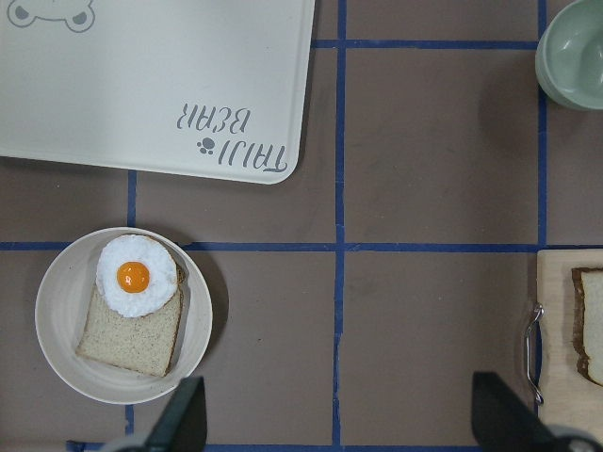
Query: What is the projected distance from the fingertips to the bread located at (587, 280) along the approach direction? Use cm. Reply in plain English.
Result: Moving straight along its axis, the tool tip reaches the level of the bread located at (587, 280) after 32.5 centimetres.
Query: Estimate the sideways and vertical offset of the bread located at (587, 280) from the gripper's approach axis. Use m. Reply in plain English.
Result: To line the gripper up with the bread located at (587, 280) in its own frame, it should move 0.303 metres to the right and 0.039 metres down.
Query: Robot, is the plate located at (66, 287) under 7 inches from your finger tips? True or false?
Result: False
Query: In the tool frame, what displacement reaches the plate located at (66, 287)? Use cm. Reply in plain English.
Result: The TCP reaches the plate located at (66, 287) after a tool-frame translation of 28.7 centimetres to the left, 5.2 centimetres down and 34.1 centimetres forward.
